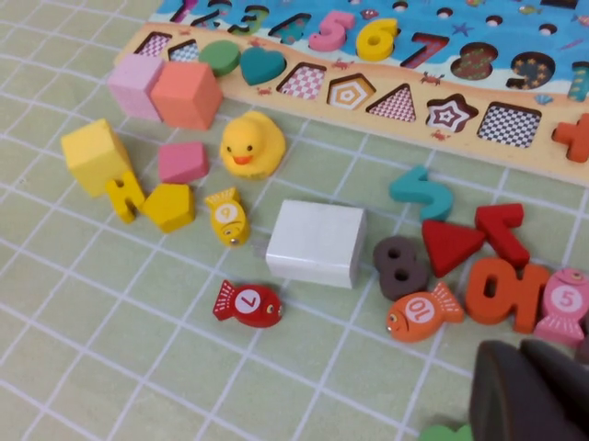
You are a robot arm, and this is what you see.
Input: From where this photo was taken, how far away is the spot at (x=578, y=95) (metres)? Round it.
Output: Roughly 0.39 m from the viewpoint.
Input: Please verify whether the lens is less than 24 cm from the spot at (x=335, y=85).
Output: Nope
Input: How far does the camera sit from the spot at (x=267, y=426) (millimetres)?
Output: 309 mm from the camera.
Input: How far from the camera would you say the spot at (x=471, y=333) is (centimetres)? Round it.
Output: Its depth is about 32 cm.
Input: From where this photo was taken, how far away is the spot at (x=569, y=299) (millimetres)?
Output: 305 mm, roughly.
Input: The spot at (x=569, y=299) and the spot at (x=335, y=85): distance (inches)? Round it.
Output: Just about 9 in.
